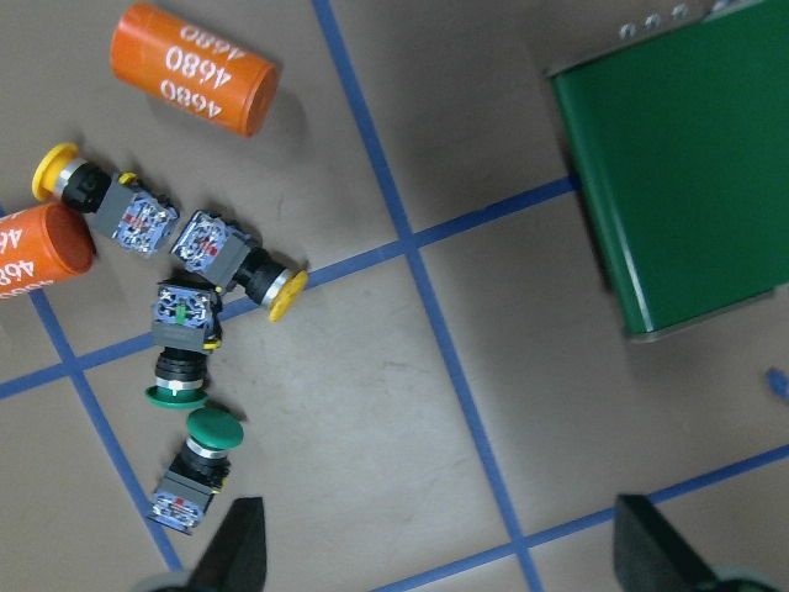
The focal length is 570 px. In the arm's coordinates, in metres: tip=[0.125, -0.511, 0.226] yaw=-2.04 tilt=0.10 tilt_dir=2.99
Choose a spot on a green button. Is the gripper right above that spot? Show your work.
Green button: at (215, 428)
Spot straight below the gripper: (405, 314)
Error right in the image ≈ -0.124 m
Error up in the image ≈ -0.067 m
Image right, in the arm's axes = (cos(yaw), sin(yaw)) = (cos(-2.04), sin(-2.04)) = (-0.452, -0.892)
Image up, in the arm's axes = (-sin(yaw), cos(yaw)) = (0.892, -0.452)
Move = error right × image right + error up × image up = -0.124 × (-0.452, -0.892) + (-0.067) × (0.892, -0.452) = (-0.004, 0.141) m
New position = tip + move = (0.125, -0.511) + (-0.004, 0.141) = (0.121, -0.370) m
Distance to move = √((-0.004)² + 0.141²) = 0.141 m
Lined up (within 0.02 m)? 0.141 ≥ 0.02, so no
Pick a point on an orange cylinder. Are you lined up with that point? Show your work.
Orange cylinder: at (165, 56)
Spot straight below the gripper: (405, 314)
Error right in the image ≈ -0.130 m
Error up in the image ≈ 0.155 m
Image right, in the arm's axes = (cos(yaw), sin(yaw)) = (cos(-2.04), sin(-2.04)) = (-0.452, -0.892)
Image up, in the arm's axes = (-sin(yaw), cos(yaw)) = (0.892, -0.452)
Move = error right × image right + error up × image up = -0.130 × (-0.452, -0.892) + 0.155 × (0.892, -0.452) = (0.197, 0.046) m
New position = tip + move = (0.125, -0.511) + (0.197, 0.046) = (0.322, -0.465) m
Distance to move = √(0.197² + 0.046²) = 0.202 m
Lined up (within 0.02 m)? 0.202 ≥ 0.02, so no
